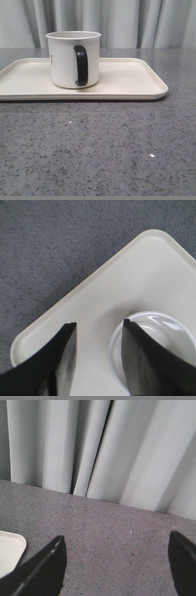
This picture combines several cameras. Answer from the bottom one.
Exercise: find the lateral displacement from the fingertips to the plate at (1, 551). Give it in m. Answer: 0.252 m to the left, approximately.
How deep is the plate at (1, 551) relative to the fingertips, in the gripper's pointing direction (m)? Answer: The plate at (1, 551): 0.265 m.
